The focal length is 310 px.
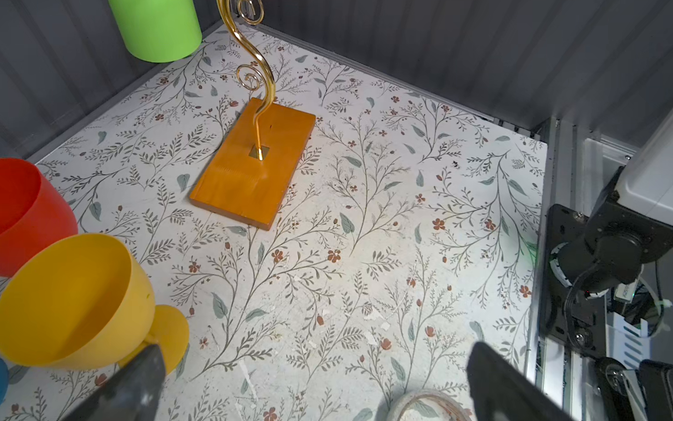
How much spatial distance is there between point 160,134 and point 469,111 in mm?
580

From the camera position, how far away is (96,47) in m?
0.469

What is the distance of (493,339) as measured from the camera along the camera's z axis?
0.394m

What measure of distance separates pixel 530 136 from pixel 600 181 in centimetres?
13.5

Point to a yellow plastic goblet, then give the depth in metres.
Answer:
(76, 300), 0.247 metres

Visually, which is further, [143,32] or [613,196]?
[613,196]

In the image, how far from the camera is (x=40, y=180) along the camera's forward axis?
248 millimetres

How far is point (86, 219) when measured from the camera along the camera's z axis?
396 millimetres

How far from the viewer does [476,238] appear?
0.460 metres

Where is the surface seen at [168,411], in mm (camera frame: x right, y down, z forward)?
(-172, 189, 313)

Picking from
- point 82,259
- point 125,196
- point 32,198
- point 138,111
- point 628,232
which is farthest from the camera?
point 138,111

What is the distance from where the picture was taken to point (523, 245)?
0.464 m

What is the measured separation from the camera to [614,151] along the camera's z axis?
586 millimetres

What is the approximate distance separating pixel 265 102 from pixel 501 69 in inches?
18.62

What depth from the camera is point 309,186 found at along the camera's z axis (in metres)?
0.468

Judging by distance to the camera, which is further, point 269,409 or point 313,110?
point 313,110

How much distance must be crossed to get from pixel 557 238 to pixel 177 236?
20.99 inches

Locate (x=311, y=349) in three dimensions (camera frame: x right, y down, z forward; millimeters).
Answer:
(-30, 146, 360)
